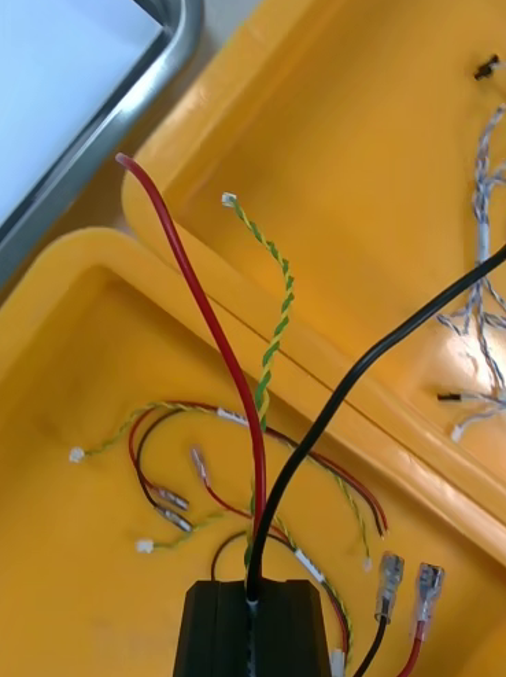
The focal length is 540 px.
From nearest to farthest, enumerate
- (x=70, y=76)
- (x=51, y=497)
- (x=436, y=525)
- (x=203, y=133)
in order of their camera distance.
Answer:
(x=203, y=133)
(x=70, y=76)
(x=51, y=497)
(x=436, y=525)

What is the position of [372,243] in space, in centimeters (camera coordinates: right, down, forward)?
(6.4, -5.1, 28.9)

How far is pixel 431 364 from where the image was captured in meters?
0.30

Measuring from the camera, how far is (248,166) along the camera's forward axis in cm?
27.7

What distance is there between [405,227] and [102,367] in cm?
17.6

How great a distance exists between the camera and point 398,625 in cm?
31.4

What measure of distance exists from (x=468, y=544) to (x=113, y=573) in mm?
202

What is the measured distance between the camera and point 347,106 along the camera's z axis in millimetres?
280

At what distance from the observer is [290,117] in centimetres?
27.7

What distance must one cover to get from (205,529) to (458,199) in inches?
8.87

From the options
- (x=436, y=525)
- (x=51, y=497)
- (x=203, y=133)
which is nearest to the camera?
(x=203, y=133)

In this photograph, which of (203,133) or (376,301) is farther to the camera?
(376,301)

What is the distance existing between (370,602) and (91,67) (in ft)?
1.06

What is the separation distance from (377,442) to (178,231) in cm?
12.2

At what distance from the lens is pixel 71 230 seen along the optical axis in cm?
27.3

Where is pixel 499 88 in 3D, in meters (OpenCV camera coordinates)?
(0.133, -0.135, 0.288)

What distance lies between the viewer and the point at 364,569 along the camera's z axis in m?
0.31

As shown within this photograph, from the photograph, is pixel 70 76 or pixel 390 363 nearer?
pixel 70 76

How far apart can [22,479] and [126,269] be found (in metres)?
0.14

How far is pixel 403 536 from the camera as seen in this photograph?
1.013 ft

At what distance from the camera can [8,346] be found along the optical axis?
0.21 meters

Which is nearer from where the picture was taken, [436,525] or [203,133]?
[203,133]

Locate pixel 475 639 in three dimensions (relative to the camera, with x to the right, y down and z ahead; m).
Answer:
(0.132, 0.179, 0.321)
